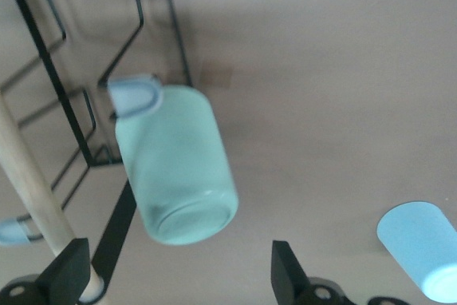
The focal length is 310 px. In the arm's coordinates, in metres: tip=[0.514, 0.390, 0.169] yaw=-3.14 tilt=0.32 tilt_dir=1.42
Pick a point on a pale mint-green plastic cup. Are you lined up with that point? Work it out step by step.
Pale mint-green plastic cup: pixel (178, 164)
Going straight down, the gripper lands at: (188, 207)
Gap right in the picture ≈ -0.008 m
Gap up in the picture ≈ 0.019 m
Picture right, in the arm's axes = (cos(yaw), sin(yaw)) = (cos(-3.14), sin(-3.14)) = (-1.000, -0.002)
Picture up, in the arm's axes = (-sin(yaw), cos(yaw)) = (0.002, -1.000)
Move = gap right · picture right + gap up · picture up = -0.008 · (-1.000, -0.002) + 0.019 · (0.002, -1.000) = (0.008, -0.019) m
Goal = tip + move = (0.514, 0.390) + (0.008, -0.019) = (0.522, 0.371) m
Length of the move = √(0.008² + (-0.019)²) = 0.021 m
Lined up (within 0.02 m)? 0.021 ≥ 0.02, so no
